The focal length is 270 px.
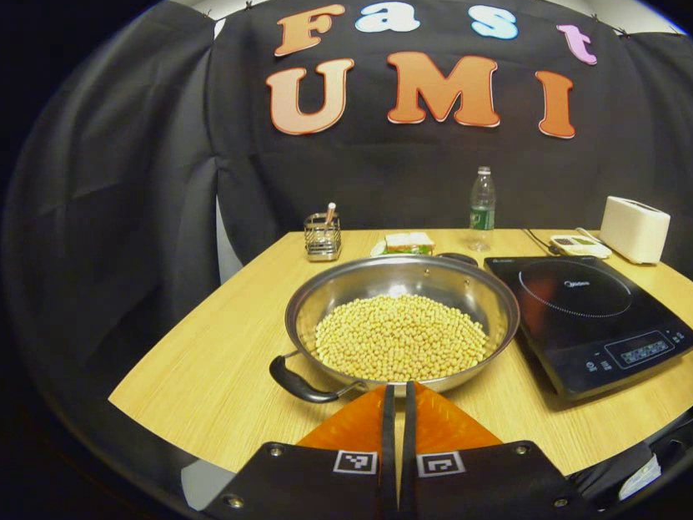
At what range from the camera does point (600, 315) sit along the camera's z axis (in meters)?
0.228

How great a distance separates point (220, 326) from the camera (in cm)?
39.9

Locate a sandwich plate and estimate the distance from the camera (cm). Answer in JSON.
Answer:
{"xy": [407, 243], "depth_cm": 58.7}

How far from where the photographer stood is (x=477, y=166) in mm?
718

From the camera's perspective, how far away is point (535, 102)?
0.520 m

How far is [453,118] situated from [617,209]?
0.592 metres

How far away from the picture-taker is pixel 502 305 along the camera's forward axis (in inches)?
10.91

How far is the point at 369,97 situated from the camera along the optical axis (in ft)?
2.317

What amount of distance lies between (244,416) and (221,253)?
2.694 ft

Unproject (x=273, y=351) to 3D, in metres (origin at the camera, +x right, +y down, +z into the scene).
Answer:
(-0.105, 0.140, 0.337)

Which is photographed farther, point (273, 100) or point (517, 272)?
point (273, 100)

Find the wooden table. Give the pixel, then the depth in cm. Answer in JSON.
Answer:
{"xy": [230, 360], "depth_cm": 32.1}

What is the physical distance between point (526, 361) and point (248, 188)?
1.021m

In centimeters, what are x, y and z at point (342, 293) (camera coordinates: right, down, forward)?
(-0.7, 5.5, 38.9)

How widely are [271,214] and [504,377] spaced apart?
3.236ft

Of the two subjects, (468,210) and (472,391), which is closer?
(472,391)

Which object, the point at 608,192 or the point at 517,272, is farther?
the point at 608,192

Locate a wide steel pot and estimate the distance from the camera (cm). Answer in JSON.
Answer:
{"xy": [405, 290], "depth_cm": 40.0}

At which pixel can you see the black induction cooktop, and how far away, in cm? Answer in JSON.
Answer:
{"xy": [597, 318], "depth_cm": 22.4}

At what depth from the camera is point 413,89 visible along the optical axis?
65.8 cm

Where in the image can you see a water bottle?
[481,205]

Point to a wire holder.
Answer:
(323, 236)

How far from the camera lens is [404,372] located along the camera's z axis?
0.259m
